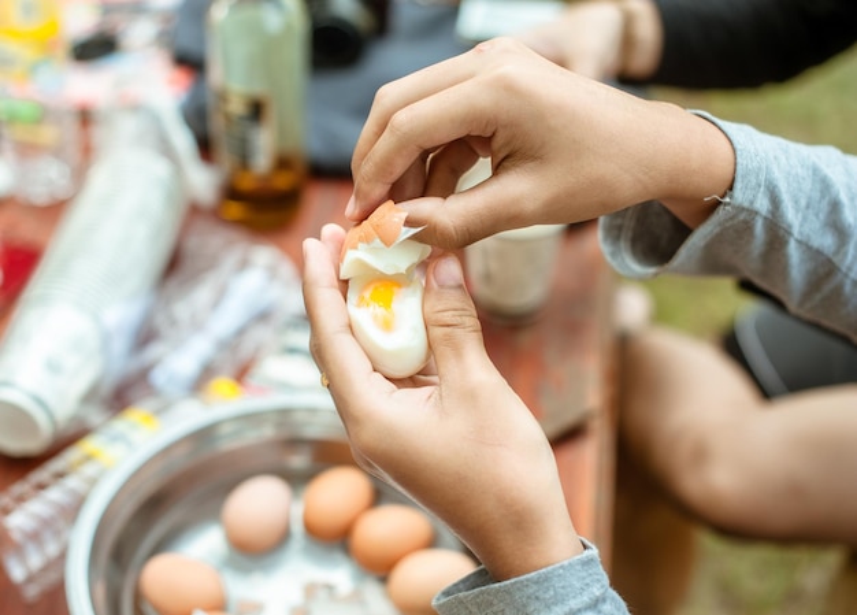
(1) how long the peeled boiled egg seen at [386, 292] in real life
Solution: 0.075 m
(2) Does the peeled boiled egg seen at [386, 292] fit in 0.07 m of space side to side? Answer yes or no.
Solution: yes
